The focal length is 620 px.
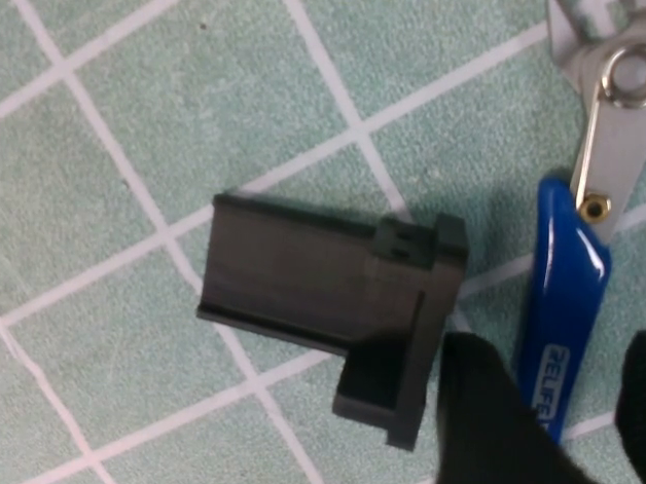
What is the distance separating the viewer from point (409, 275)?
10.6cm

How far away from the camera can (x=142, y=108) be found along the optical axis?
135 mm

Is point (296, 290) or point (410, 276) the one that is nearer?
point (410, 276)

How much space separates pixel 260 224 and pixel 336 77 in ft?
0.112

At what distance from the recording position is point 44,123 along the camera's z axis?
0.139m

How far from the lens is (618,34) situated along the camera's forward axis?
0.115 m

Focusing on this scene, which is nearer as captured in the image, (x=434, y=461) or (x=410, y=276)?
(x=410, y=276)

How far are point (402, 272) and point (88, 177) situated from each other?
3.01 inches

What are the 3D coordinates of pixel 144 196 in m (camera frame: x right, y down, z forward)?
(-0.040, -0.010, 0.139)

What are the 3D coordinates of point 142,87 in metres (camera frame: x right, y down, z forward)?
(-0.038, -0.033, 0.134)

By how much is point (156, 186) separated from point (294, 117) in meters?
0.035

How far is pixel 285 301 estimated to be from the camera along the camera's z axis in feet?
0.448

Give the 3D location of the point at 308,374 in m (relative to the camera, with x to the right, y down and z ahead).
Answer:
(-0.003, 0.031, 0.144)

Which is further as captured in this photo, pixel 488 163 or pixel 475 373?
pixel 488 163

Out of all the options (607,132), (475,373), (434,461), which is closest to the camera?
(475,373)

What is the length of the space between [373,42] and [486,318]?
0.062m

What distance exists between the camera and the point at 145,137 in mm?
136

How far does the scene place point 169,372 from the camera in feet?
0.488

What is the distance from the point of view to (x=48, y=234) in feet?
0.475

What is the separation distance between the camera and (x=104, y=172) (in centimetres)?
13.9

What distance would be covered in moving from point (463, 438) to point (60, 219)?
107 millimetres

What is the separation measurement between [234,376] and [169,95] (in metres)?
0.065

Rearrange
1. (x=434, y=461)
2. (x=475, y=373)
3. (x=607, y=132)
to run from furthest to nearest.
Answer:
(x=434, y=461) > (x=607, y=132) > (x=475, y=373)
